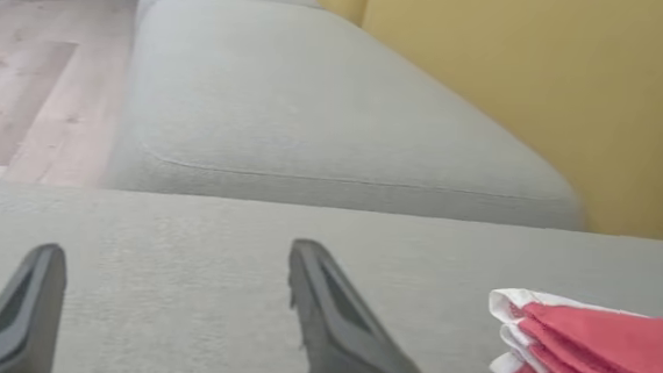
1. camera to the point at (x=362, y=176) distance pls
~66.1cm
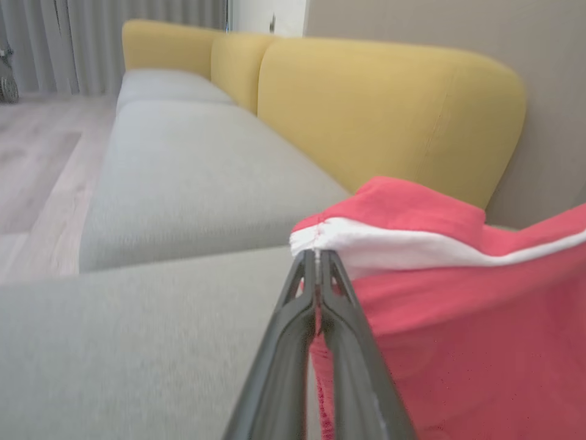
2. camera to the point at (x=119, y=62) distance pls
~299.2cm
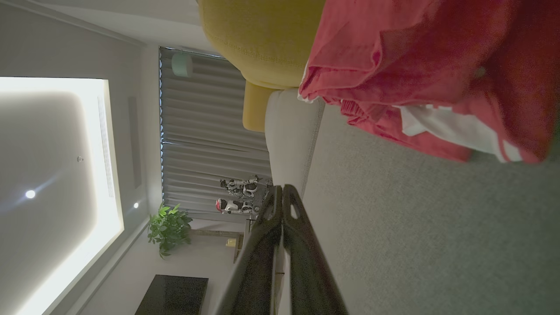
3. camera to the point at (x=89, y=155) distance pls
~261.8cm
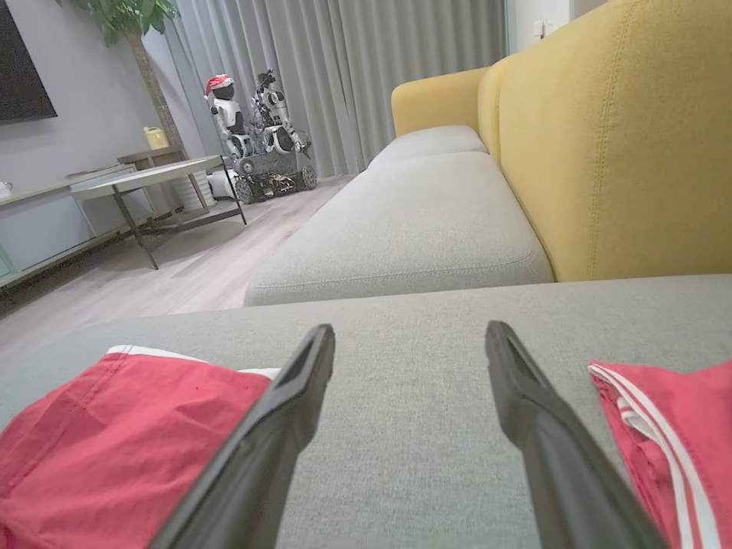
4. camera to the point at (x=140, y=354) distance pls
~31.4cm
